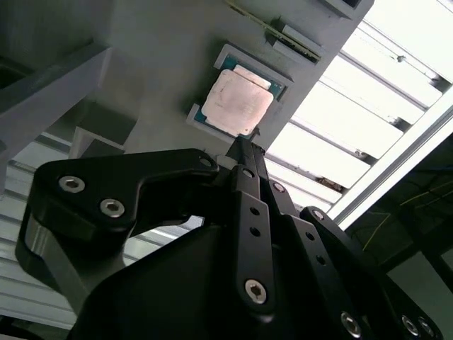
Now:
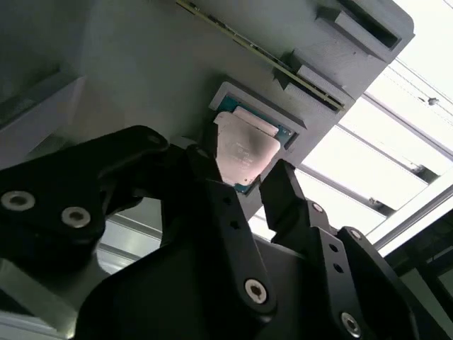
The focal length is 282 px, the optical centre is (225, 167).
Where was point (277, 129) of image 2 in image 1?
[269, 84]
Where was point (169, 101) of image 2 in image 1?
[181, 65]
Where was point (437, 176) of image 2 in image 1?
[411, 125]
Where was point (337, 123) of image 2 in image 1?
[320, 79]
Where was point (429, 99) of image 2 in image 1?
[398, 57]
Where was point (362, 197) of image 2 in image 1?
[348, 150]
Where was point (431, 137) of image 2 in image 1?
[402, 90]
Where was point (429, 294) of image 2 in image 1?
[434, 275]
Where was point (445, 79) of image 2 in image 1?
[409, 38]
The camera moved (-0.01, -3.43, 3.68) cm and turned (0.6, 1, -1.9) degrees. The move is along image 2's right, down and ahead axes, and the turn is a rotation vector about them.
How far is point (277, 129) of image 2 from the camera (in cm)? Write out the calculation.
In image 1: (269, 84)
Lens distortion: small
Corrected for the turn = (269, 84) rotated by (-0.6, -1, 1.9) degrees = (267, 89)
Parallax in y = 89 - 129 = -40 px
Pixels from centre = 89 - 167 = -78 px
Depth = (focal length * move down - pixels from centre * move ahead) / parallax = (282 * (-3.43) - (-78) * 3.68) / (-40) = (-967.26 - (-287.04)) / (-40) = -680.22 / (-40) = 17.0 cm
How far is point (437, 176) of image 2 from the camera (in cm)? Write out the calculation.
In image 1: (411, 125)
Lens distortion: small
Corrected for the turn = (411, 125) rotated by (-0.6, -1, 1.9) degrees = (405, 134)
Parallax in y = 134 - 176 = -42 px
Pixels from centre = 134 - 167 = -33 px
Depth = (focal length * move down - pixels from centre * move ahead) / parallax = (282 * (-3.43) - (-33) * 3.68) / (-42) = (-967.26 - (-121.44)) / (-42) = -845.82 / (-42) = 20.1 cm
